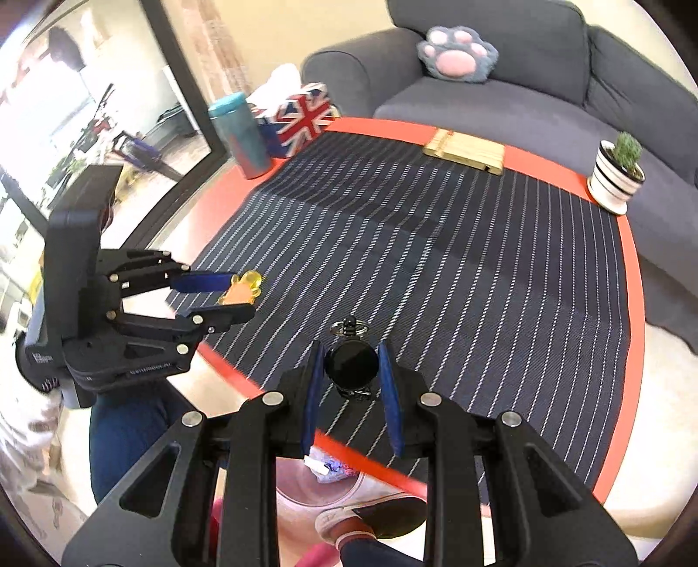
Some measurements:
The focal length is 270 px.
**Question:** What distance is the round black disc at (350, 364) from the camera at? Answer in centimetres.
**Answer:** 11.8

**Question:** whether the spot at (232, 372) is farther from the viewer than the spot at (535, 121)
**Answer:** Nope

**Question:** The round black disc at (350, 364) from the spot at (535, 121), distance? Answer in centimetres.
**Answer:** 77.4

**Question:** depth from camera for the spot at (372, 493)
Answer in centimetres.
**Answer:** 52.0

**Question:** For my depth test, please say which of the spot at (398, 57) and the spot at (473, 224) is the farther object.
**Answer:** spot at (398, 57)

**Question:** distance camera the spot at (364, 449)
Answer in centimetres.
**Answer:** 19.8

